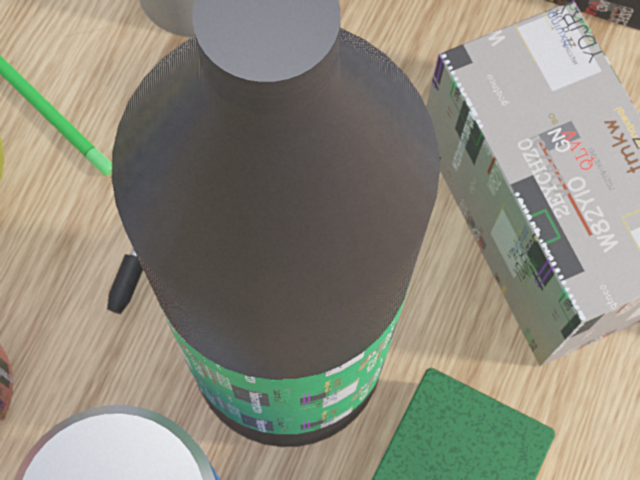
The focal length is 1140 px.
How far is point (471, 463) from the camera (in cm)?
47.4
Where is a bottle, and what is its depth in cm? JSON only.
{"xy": [278, 210], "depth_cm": 26.5}
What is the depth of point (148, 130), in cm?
28.0
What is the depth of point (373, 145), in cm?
27.0
